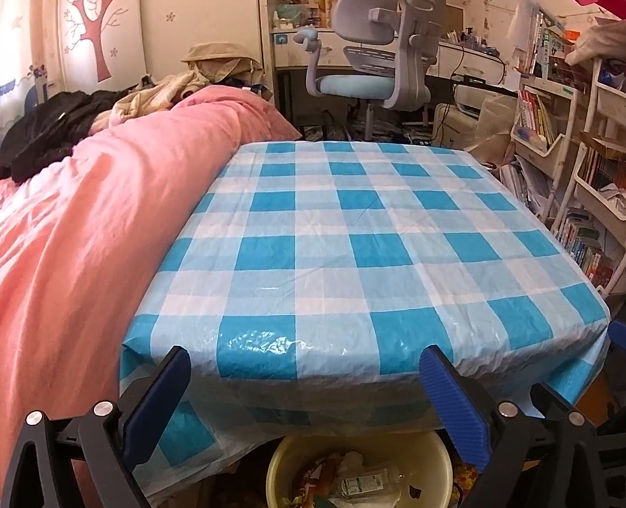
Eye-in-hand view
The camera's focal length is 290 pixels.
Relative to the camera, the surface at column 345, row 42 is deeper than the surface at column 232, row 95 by 0.317 meters.
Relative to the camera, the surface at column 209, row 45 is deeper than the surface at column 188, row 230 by 0.607 meters.
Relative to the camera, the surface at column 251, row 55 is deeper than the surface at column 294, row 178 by 0.632 meters.
